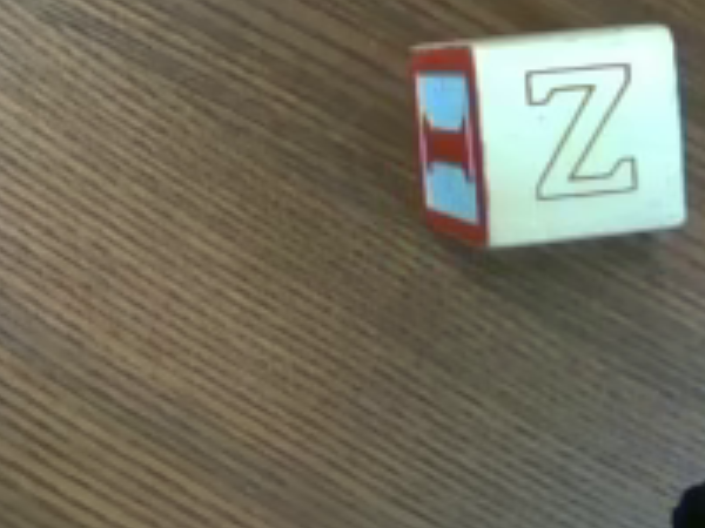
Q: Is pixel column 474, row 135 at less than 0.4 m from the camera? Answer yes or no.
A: Yes.
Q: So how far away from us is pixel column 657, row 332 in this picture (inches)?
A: 8.4
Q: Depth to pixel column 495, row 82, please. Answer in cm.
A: 16.6
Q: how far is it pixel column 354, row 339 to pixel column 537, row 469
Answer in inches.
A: 1.6
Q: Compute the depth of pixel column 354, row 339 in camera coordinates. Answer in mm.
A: 199
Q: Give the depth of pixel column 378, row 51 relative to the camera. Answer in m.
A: 0.193
